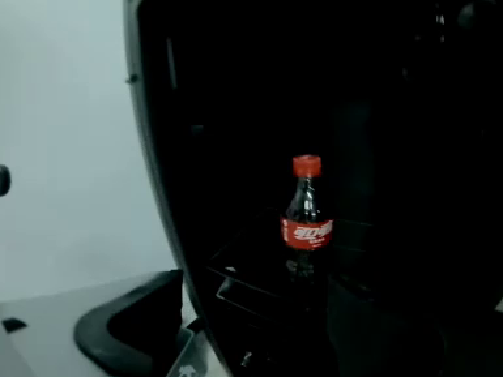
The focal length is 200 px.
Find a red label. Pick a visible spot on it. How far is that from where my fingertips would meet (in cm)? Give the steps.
Where the fingertips would meet: pixel (244, 277), depth ≈ 10.7 cm
Red label: pixel (301, 235), depth ≈ 20.5 cm
Ahead = object depth - fingertip depth = 20.5 - 10.7 = 9.8 cm
Right of the fingertips ≈ 5.4 cm
Down from the fingertips ≈ 0.1 cm
Straight-line distance = sqrt(ahead^2 + right^2 + down^2) = sqrt(9.8^2 + 5.4^2 + 0.1^2) = 11.2 cm
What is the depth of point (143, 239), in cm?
54.6
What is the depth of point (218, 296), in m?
0.313
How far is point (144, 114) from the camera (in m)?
0.194
